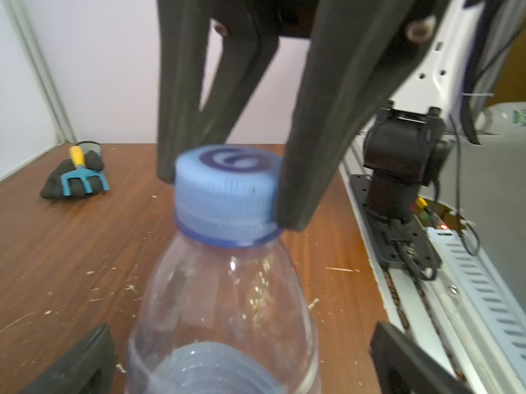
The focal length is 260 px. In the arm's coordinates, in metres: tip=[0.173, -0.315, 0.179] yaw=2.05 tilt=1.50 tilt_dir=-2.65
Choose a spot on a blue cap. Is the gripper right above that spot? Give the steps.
Blue cap: at (227, 188)
Where the gripper would land: (238, 330)
Error right in the image ≈ 0.003 m
Error up in the image ≈ 0.000 m
Image right, in the arm's axes = (cos(yaw), sin(yaw)) = (cos(2.05), sin(2.05)) = (-0.461, 0.887)
Image up, in the arm's axes = (-sin(yaw), cos(yaw)) = (-0.887, -0.461)
Move = error right × image right + error up × image up = 0.003 × (-0.461, 0.887) + 0.000 × (-0.887, -0.461) = (-0.001, 0.003) m
Target = tip + move = (0.173, -0.315) + (-0.001, 0.003) = (0.172, -0.312) m
Distance to move = √((-0.001)² + 0.003²) = 0.003 m
Lined up (within 0.02 m)? 0.003 < 0.02, so yes
